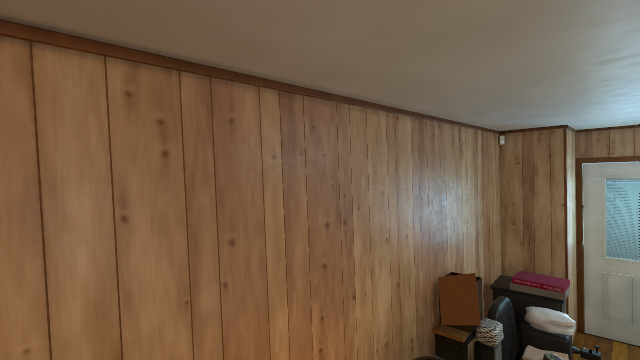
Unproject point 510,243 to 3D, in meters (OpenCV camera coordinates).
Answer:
(2.136, 0.712, 3.605)

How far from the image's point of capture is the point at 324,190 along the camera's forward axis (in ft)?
4.934

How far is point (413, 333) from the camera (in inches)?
84.03

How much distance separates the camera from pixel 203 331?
3.502 feet

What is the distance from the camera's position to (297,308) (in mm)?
1376

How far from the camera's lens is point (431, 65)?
115.7cm

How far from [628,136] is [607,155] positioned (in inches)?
10.33

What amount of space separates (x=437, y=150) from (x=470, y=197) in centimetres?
81.3

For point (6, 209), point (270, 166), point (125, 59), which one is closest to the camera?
point (6, 209)

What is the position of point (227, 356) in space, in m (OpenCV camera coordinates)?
(-0.326, 0.621, 1.132)

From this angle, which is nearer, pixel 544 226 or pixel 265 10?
pixel 265 10

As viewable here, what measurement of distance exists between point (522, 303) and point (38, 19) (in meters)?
3.503

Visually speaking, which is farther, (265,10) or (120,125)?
(120,125)

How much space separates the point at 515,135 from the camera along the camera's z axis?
3521mm

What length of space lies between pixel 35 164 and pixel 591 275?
5.059 metres

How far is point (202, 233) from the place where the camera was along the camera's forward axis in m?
1.066

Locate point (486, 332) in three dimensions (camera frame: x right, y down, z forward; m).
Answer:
(1.127, 1.032, 2.176)

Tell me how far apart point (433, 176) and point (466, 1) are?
5.828 feet

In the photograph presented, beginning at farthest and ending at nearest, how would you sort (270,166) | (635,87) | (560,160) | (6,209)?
(560,160), (635,87), (270,166), (6,209)

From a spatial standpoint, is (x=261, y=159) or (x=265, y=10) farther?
(x=261, y=159)

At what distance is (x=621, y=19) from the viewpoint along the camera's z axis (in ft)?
2.731

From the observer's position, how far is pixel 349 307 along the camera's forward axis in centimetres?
163.7

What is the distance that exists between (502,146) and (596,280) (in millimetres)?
1962
